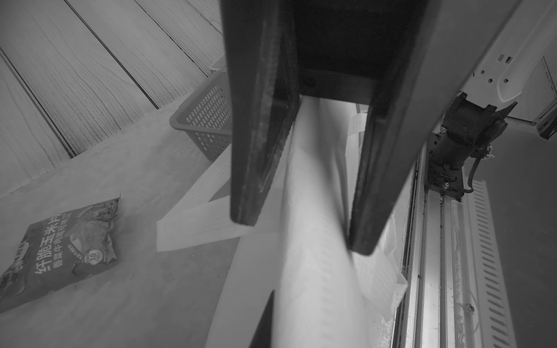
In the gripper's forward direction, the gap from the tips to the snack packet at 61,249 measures 0.138 m.
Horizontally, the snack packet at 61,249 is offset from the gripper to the left.
